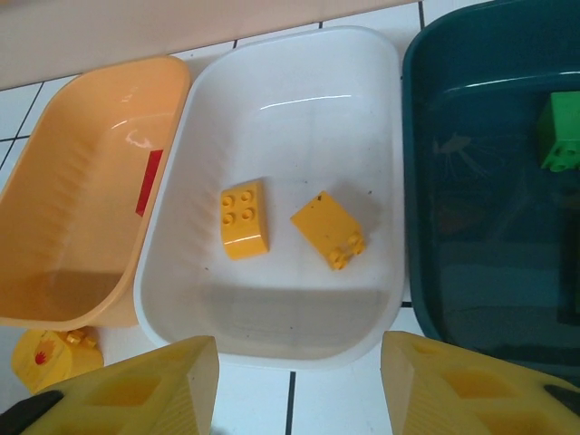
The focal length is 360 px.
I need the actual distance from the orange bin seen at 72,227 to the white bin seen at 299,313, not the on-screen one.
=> About 24.9 cm.
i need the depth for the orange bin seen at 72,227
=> About 35.0 cm.
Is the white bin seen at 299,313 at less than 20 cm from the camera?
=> Nope.
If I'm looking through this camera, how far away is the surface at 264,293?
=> About 26.4 cm.
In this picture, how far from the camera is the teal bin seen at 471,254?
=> About 23.1 cm.
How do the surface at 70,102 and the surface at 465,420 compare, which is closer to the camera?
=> The surface at 465,420.
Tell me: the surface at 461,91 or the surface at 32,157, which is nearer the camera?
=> The surface at 461,91.
